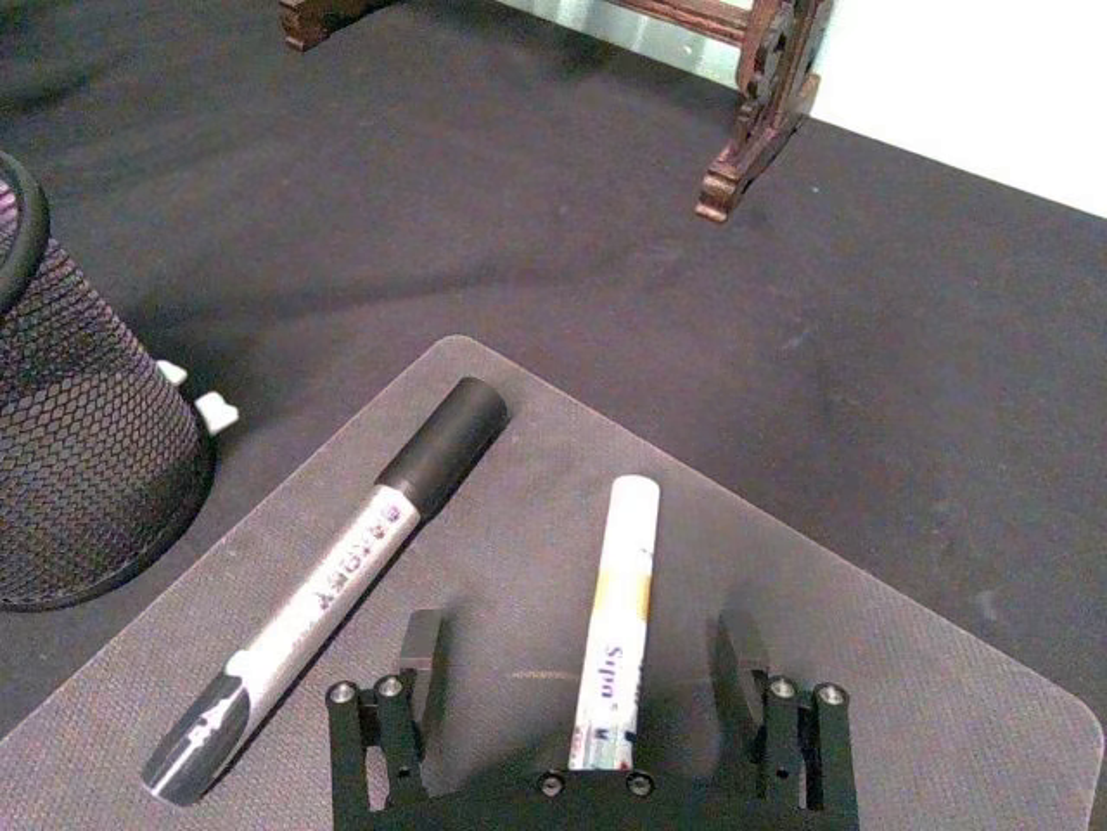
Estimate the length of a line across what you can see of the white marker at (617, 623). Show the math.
Real size ≈ 1.5 cm
Endpoints: (590, 620), (647, 627)
Size in the image = √((647 - 590)² + (627 - 620)²) = 57 px
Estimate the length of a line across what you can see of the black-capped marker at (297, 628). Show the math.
Real size ≈ 13.6 cm
Endpoints: (159, 797), (494, 389)
Size in the image = √((494 - 159)² + (797 - 389)²) = 528 px
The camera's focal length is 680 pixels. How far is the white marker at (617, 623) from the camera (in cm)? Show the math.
Depth = focal length × real size / size in the image = 680 × 1.5 / 57 = 17.9 cm
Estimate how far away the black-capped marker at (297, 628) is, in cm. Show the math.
Depth = focal length × real size / size in the image = 680 × 13.6 / 528 = 17.5 cm
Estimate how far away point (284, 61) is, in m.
0.364
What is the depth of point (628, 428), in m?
0.230
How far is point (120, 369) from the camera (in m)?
0.175
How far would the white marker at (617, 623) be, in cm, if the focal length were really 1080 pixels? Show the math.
Depth = focal length × real size / size in the image = 1080 × 1.5 / 57 = 28.4 cm
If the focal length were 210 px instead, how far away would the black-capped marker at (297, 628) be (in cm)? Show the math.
Depth = focal length × real size / size in the image = 210 × 13.6 / 528 = 5.4 cm
